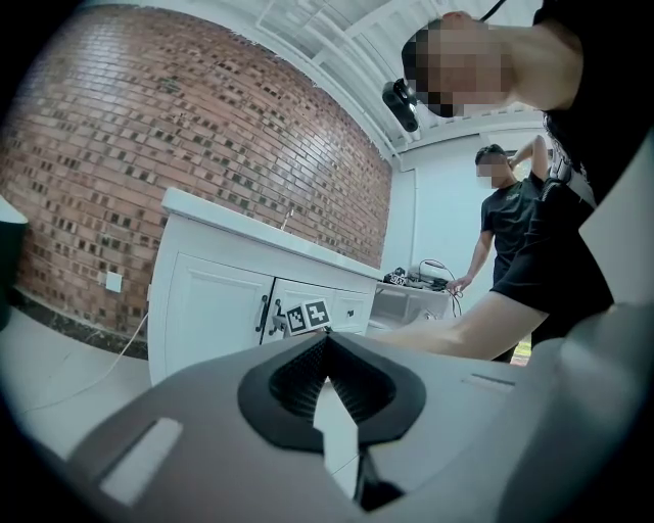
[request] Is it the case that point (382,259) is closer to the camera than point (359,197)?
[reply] Nope.
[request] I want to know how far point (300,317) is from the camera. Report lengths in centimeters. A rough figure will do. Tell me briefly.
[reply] Along the camera's viewing axis, point (300,317) is 33 centimetres out.
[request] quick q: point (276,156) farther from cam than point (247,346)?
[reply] Yep.
